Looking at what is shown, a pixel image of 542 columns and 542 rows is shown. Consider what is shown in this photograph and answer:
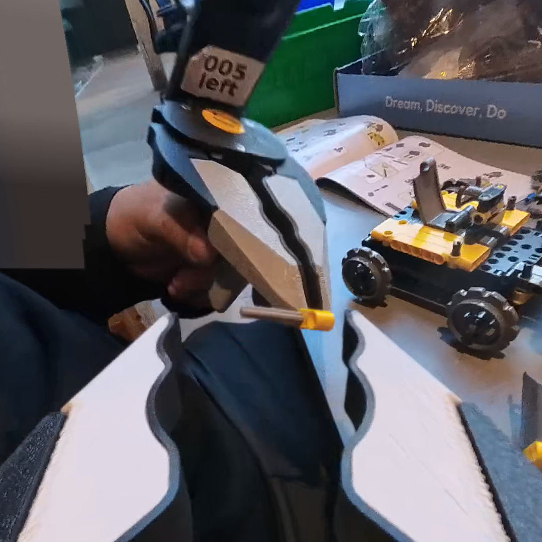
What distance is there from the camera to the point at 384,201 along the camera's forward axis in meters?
0.404

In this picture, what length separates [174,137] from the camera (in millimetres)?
225

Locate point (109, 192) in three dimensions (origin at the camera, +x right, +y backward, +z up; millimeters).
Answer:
(-116, -308, 51)

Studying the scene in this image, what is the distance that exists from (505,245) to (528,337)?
61 mm

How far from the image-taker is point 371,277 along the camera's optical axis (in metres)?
0.275

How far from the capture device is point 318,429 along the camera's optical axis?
0.797ft

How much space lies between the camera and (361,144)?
509 millimetres

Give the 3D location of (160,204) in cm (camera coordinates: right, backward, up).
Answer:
(-6.6, -25.5, 3.5)

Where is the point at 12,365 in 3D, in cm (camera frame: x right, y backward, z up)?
(-10.4, -15.8, -4.0)

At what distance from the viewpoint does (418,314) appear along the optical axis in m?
0.274

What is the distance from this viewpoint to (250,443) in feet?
0.960

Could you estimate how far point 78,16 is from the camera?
570.6cm

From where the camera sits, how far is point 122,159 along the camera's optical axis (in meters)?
3.253
